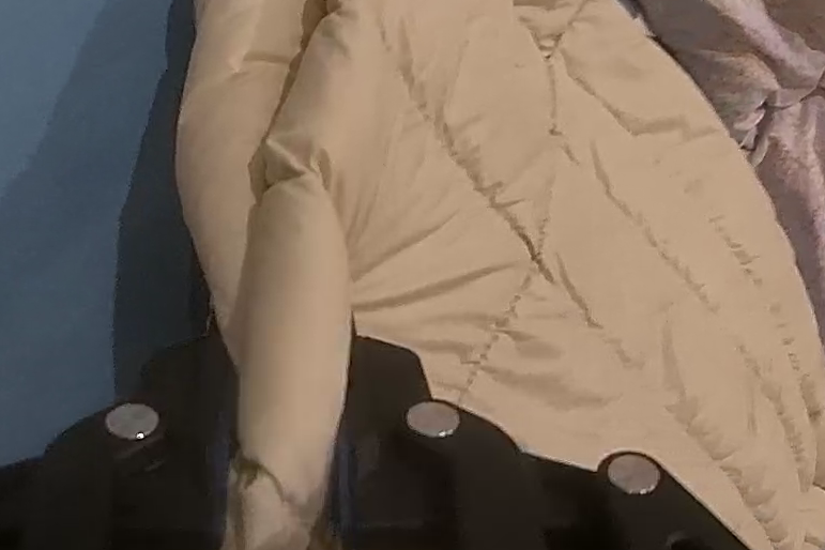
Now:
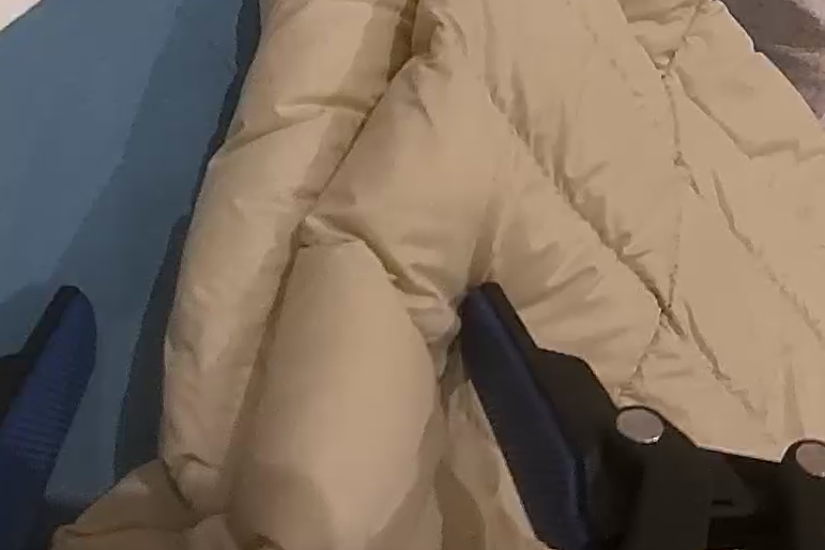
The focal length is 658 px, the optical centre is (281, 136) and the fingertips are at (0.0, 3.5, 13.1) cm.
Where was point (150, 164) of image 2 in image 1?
[75, 135]
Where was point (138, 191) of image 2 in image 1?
[64, 159]
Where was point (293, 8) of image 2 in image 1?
out of view
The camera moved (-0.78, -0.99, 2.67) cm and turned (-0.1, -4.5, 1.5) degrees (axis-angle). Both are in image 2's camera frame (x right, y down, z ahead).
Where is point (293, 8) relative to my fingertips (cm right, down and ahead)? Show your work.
In image 1: out of view, so can't triangulate
Depth by eye ≈ 13.8 cm
Right of the camera = (x - centre x) * depth / focal length = (293 - 281) * 13.8 / 658 = 0.3 cm
Down from the camera = (y - centre y) * depth / focal length = (8 - 136) * 13.8 / 658 = -2.7 cm
Offset = (right, down, depth) - fingertips = (0.3, -2.7, 13.8) - (0.0, 3.5, 13.1) = (0.3, -6.2, 0.7) cm
Between the fingers? no
